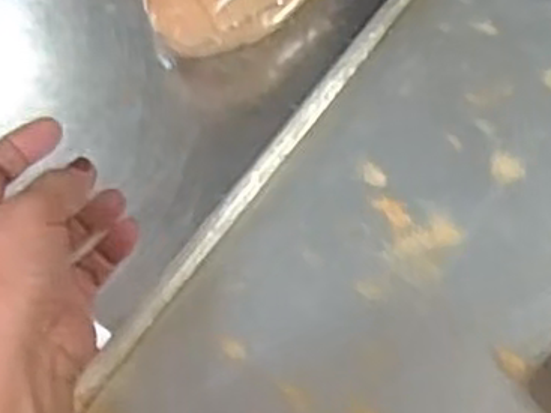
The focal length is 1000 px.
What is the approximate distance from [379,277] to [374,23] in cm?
18.1

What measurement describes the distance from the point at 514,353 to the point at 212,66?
0.275 metres

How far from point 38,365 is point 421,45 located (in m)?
0.360

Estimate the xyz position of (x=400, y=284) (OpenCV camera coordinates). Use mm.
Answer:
(72, 45, 576)

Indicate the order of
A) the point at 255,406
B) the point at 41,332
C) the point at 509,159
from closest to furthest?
the point at 41,332 < the point at 255,406 < the point at 509,159

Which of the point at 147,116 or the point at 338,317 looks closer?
the point at 338,317

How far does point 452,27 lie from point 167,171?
0.209 meters

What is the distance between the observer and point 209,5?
2.048ft

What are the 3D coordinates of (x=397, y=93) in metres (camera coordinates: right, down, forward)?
(0.077, -0.072, 0.635)

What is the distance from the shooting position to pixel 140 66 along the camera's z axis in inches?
26.48

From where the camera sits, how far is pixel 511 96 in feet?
2.073

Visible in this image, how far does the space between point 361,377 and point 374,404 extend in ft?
0.056

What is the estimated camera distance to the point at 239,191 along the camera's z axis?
0.609 m

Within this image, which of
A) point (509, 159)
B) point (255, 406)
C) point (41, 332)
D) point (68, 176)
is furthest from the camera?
point (509, 159)

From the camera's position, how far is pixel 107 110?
65.4 cm

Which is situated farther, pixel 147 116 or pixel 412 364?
pixel 147 116

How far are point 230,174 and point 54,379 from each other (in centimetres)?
25.5

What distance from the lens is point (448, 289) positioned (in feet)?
1.876

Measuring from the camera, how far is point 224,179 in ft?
2.050

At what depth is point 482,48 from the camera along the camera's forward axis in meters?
0.647

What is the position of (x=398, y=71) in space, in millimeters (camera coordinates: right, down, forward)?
(79, -87, 643)

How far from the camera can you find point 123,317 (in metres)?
0.583

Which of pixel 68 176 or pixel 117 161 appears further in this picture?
pixel 117 161
